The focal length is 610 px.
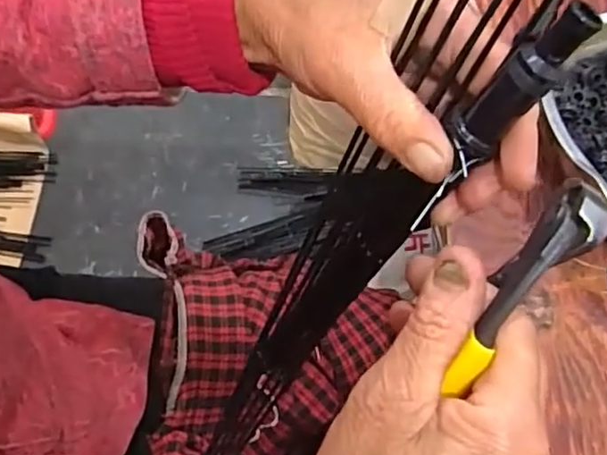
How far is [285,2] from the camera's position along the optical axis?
268 millimetres

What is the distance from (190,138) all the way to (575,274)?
1.10m

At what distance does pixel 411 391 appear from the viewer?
200 mm

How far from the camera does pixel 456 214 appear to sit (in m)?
0.25

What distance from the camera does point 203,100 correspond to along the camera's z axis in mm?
1449

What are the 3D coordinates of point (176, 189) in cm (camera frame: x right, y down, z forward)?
(-26.2, -7.7, 130.0)

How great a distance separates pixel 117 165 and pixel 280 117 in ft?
1.18

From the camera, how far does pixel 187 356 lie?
0.53m

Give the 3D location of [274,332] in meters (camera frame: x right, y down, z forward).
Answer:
(-0.018, 0.067, 0.391)

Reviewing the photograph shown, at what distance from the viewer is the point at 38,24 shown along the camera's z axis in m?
0.31

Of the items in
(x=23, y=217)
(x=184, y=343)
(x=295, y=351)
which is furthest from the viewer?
(x=23, y=217)

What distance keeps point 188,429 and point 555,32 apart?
0.44 meters

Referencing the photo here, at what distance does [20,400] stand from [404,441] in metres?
0.20

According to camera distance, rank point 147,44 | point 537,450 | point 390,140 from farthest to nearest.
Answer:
point 147,44 → point 390,140 → point 537,450

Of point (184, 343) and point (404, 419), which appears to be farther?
point (184, 343)

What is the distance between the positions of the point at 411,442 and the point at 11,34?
0.27m

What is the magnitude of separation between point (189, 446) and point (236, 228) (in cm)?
75.9

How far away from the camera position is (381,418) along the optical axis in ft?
0.65

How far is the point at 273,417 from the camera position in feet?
1.86

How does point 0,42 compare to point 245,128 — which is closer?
point 0,42

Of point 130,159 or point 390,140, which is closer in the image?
point 390,140

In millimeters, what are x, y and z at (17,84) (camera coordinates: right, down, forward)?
(-149, -75, 337)

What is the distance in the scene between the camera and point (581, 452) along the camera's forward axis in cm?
37.1
